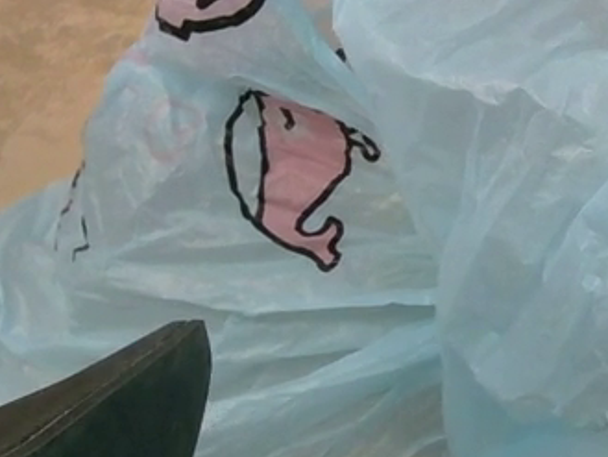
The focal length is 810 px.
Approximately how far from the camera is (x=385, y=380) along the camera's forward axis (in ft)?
0.680

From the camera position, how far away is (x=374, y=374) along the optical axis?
0.206 m

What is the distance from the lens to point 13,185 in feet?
1.452

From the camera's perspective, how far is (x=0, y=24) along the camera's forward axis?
1.579 ft

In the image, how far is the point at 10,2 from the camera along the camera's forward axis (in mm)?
486

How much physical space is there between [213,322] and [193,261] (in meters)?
0.017

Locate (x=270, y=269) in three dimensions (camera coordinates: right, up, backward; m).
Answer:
(-0.008, -0.010, -0.212)

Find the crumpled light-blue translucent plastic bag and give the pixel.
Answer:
(503, 234)

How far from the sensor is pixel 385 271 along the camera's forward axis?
0.666ft

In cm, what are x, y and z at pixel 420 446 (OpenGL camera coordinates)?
(3.2, -5.8, -21.5)

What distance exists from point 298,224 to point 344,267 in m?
0.016

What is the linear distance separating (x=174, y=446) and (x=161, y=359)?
0.67 inches

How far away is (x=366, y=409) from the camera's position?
0.699 feet

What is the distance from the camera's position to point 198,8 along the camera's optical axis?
0.197 meters

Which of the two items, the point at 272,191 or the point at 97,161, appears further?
the point at 97,161
